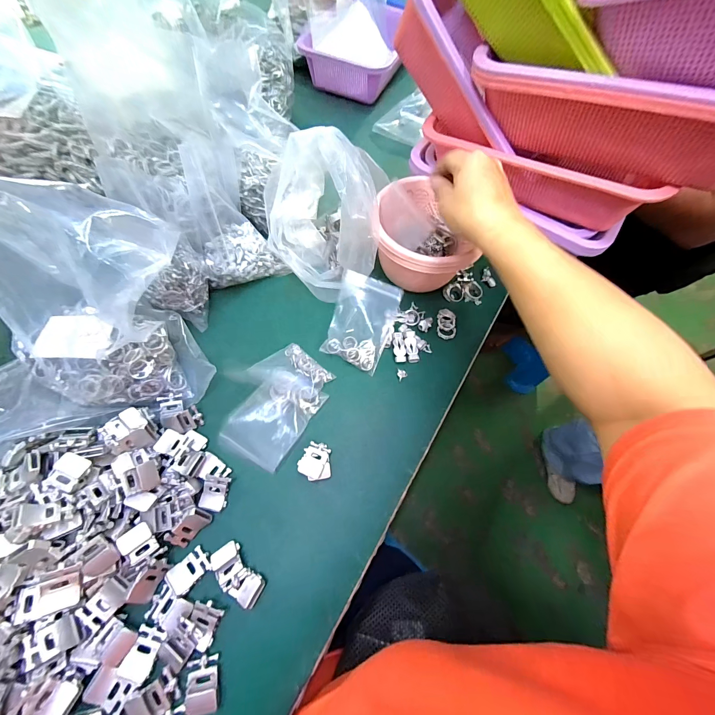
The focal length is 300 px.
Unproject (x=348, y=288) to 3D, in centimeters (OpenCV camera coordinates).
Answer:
(-1.2, -9.1, 40.2)

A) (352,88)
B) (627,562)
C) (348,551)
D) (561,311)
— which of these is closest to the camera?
(627,562)

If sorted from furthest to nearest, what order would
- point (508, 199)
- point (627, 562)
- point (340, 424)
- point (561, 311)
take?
point (340, 424) → point (508, 199) → point (561, 311) → point (627, 562)

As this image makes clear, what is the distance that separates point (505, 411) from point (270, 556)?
2.942ft

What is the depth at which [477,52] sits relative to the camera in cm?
32.4

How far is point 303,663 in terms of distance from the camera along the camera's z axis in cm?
27.5

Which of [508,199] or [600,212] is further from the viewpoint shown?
[600,212]

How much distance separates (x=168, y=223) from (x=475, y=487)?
41.22 inches

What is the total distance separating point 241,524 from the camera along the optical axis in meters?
0.31

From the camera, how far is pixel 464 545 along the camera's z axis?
93.2cm

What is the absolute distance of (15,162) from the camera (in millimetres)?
359

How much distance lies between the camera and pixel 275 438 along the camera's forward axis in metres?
0.34

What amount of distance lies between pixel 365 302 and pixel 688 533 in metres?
0.33

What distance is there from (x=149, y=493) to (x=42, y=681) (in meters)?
0.15

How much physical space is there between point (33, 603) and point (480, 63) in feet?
2.15

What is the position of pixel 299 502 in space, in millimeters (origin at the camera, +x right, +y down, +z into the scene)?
(-62, 157, 328)

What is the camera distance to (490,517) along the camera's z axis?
94.7cm

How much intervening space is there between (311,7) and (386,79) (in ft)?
0.70

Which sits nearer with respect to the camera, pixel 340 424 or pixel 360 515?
pixel 360 515

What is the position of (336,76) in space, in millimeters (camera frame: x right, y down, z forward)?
(-43, -568, 616)

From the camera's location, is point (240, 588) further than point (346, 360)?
No

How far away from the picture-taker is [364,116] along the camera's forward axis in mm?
635

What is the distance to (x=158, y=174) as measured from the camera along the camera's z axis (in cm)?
36.1
